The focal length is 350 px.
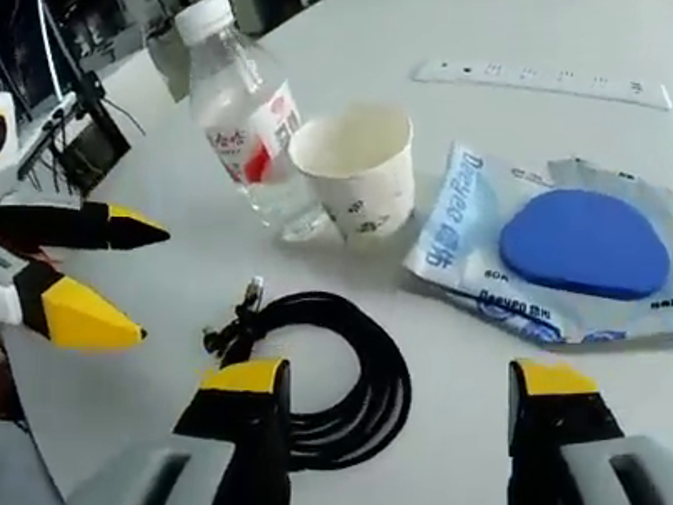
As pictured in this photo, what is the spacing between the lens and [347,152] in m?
0.213

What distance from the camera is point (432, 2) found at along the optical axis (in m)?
0.536

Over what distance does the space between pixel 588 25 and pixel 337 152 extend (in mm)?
474

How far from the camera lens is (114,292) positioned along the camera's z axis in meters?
0.304

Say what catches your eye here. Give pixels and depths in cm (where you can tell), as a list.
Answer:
- paper cup [357,169]
- blue-disc packet [582,249]: 16.8 cm
- coiled black cable [332,375]
- water bottle [245,117]

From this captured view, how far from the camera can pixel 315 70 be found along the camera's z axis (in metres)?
0.452

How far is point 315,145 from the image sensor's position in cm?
20.8

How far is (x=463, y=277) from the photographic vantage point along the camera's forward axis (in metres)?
0.187

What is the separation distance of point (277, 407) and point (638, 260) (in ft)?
0.657

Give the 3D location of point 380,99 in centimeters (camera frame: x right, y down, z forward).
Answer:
(4.5, -16.4, 35.0)

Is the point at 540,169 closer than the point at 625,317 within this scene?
No

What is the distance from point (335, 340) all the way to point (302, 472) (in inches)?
3.24

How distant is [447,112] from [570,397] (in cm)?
28.9

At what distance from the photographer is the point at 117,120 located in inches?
60.35

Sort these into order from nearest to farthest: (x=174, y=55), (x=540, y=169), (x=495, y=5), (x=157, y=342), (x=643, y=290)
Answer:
(x=643, y=290), (x=540, y=169), (x=157, y=342), (x=495, y=5), (x=174, y=55)

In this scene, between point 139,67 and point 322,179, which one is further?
point 139,67

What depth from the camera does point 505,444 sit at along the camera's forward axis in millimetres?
139

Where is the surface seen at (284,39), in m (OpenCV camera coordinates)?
(-0.122, -0.425, 0.617)
